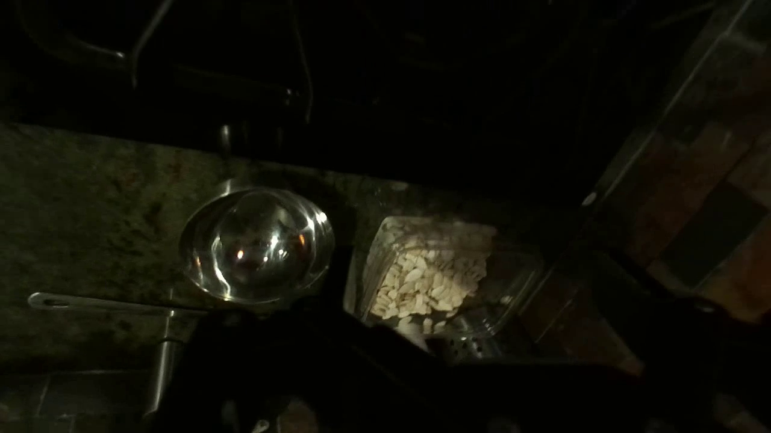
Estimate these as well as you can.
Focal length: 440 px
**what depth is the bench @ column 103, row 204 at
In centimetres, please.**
35.0 cm

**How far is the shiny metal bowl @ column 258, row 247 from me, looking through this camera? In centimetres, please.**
40.4 cm

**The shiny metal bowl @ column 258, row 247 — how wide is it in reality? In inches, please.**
5.0 in

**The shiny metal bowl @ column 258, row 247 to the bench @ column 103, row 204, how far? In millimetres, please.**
126 mm

